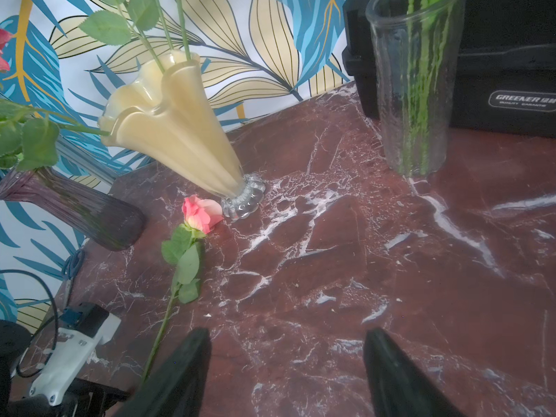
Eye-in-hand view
Judging by depth only, is pixel (x=490, y=245) nearer to the viewer than pixel (x=304, y=24)?
1) No 2) Yes
2
What distance separates pixel (x=494, y=204) from the camera?
1) 26.3 cm 2) 49.0 cm 3) 91.3 cm 4) 14.1 cm
1
Work out how far pixel (x=109, y=247) is from the camera's viewpoint.
1) 52.7 cm 2) 82.7 cm 3) 129.9 cm 4) 203.9 cm
1
